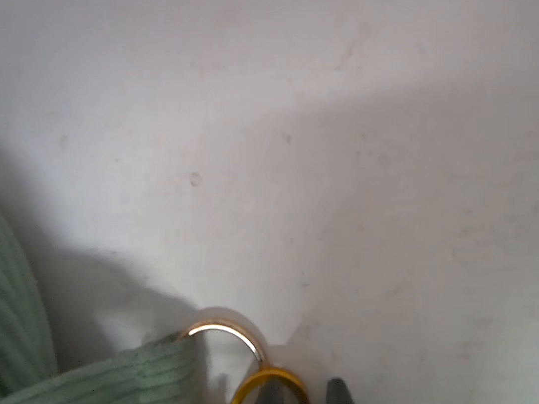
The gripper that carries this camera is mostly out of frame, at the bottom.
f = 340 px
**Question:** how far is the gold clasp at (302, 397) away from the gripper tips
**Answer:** Looks like 0.5 centimeters.

